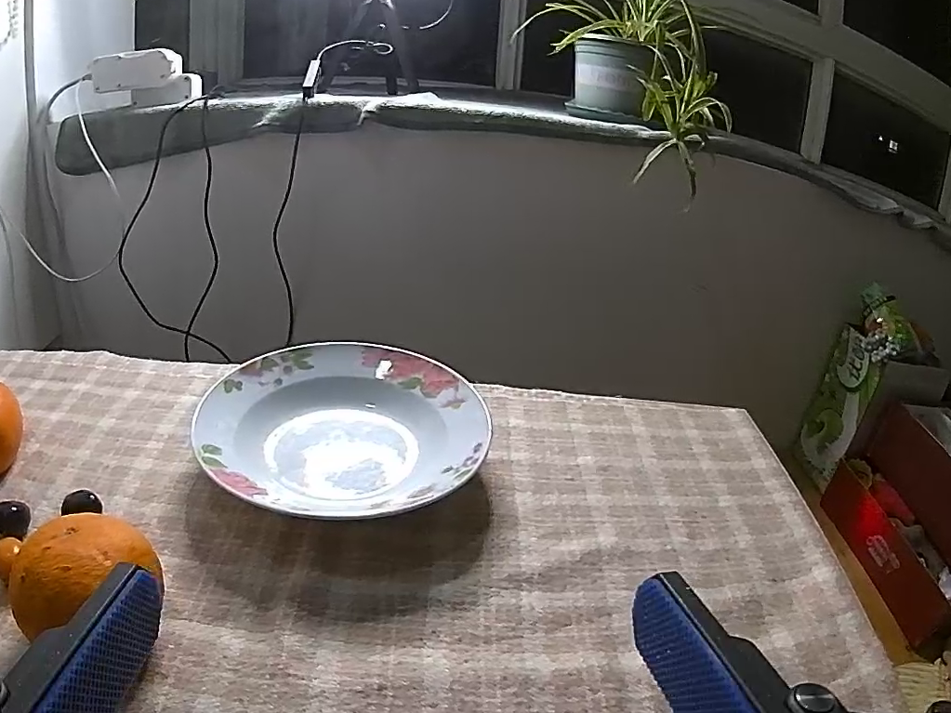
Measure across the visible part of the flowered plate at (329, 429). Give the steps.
Actual size ≈ 17.7 cm
Opposite edges: (191, 431), (491, 431)
Size in pixels = 491 - 191 = 300 px
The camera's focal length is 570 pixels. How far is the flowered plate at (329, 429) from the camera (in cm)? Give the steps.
Depth = focal length · actual size / size in pixels = 570 · 17.7 / 300 = 33.6 cm
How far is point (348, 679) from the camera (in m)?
0.227
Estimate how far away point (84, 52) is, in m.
0.660
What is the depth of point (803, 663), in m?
0.219
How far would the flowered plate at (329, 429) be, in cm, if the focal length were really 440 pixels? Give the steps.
Depth = focal length · actual size / size in pixels = 440 · 17.7 / 300 = 26.0 cm
